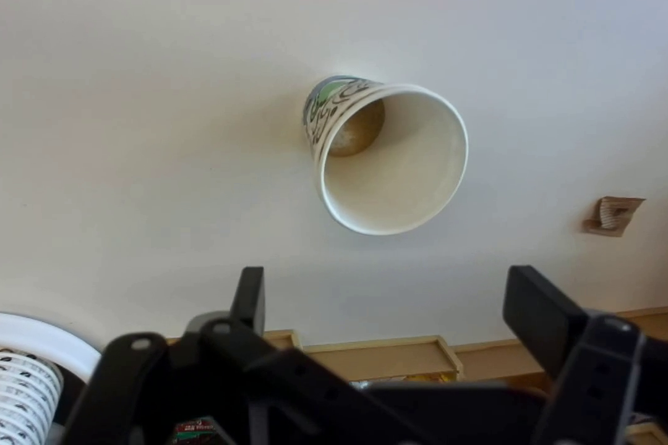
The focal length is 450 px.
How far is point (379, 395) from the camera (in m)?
0.092
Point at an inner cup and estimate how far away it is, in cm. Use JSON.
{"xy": [411, 161], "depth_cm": 31.1}
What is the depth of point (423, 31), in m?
0.345
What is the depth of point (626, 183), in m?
0.464
